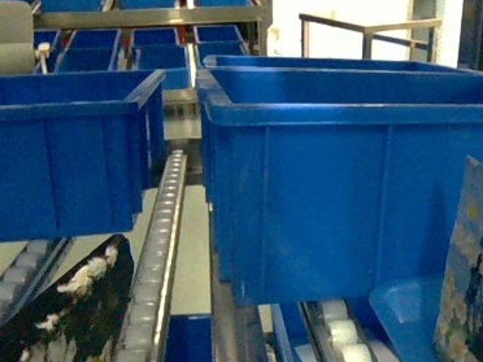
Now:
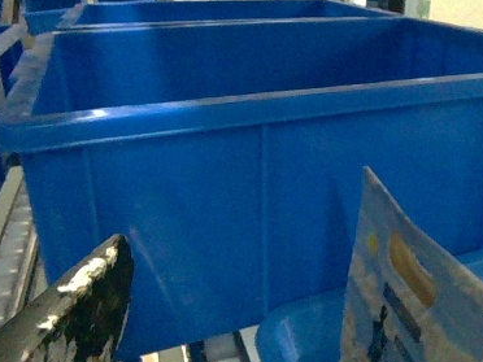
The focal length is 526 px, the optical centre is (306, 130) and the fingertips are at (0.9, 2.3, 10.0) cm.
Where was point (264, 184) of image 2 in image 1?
[385, 174]
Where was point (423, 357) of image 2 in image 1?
out of view
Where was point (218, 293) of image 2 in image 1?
[342, 261]
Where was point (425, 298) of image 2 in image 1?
out of view
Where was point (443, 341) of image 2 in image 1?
out of view
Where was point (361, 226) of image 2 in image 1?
[462, 201]
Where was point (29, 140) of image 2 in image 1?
[233, 118]
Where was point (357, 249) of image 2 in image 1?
[459, 220]
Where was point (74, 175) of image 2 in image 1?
[257, 147]
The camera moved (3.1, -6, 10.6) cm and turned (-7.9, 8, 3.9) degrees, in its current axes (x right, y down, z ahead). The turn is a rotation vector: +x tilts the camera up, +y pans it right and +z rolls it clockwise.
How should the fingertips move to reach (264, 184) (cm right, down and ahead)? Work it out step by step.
Match in image 1: (385, 174)
Lens distortion: small
Without the rotation = (385, 174) rotated by (7.9, -8, -3.9) degrees = (311, 98)
Parallax in y = 98 - 184 = -86 px
Pixels from centre = 98 - 130 = -32 px
Depth = (focal length · move down - pixels from centre · move ahead) / parallax = (526 · (-6) - (-32) · 10.6) / (-86) = (-3156 - (-339.2)) / (-86) = -2816.8 / (-86) = 32.8 cm
Right of the camera = (x - centre x) · depth / focal length = (264 - 306) · 32.8 / 526 = -2.6 cm
Down from the camera = (y - centre y) · depth / focal length = (184 - 130) · 32.8 / 526 = 3.4 cm
Offset = (right, down, depth) - fingertips = (-2.6, 3.4, 32.8) - (0.9, 2.3, 10.0) = (-3.5, 1.1, 22.8) cm
Between the fingers? no
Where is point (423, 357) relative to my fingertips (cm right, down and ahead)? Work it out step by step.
Match in image 1: out of view, so can't triangulate
Estimated depth ≈ 21.7 cm
Right of the camera ≈ 4.9 cm
Down from the camera ≈ 9.5 cm
Offset = (right, down, depth) - fingertips = (4.9, 9.5, 21.7) - (0.9, 2.3, 10.0) = (4.0, 7.2, 11.7) cm
Between the fingers? no
